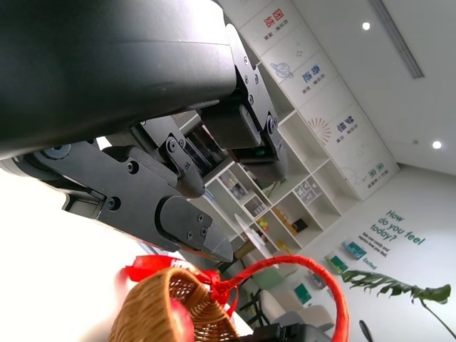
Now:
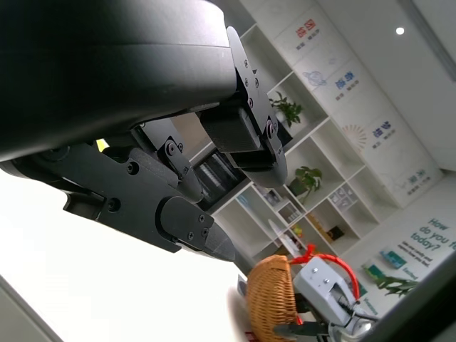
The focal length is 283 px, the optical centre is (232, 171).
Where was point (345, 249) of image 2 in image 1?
[309, 241]
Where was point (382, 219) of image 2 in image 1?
[343, 211]
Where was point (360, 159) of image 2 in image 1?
[324, 153]
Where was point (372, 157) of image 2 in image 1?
[336, 150]
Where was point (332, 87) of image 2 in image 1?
[299, 80]
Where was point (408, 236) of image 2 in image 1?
[368, 228]
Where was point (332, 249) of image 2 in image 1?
[296, 242]
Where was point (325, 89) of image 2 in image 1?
[292, 81]
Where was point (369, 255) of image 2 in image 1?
[331, 247]
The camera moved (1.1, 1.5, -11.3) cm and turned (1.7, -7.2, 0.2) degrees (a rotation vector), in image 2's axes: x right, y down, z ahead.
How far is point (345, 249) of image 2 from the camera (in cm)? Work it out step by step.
Match in image 1: (309, 241)
Lens distortion: small
With the camera's turn undone = (309, 241) rotated by (-1.7, 7.2, -0.2) degrees = (350, 253)
Shift in x = 350 − 345 = 5 px, too small to triangulate
Depth ≈ 366.9 cm
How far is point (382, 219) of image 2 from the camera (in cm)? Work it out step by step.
Match in image 1: (343, 211)
Lens distortion: small
With the camera's turn undone = (343, 211) rotated by (-1.7, 7.2, -0.2) degrees = (387, 222)
Shift in x = 387 − 382 = 5 px, too small to triangulate
Depth ≈ 368.2 cm
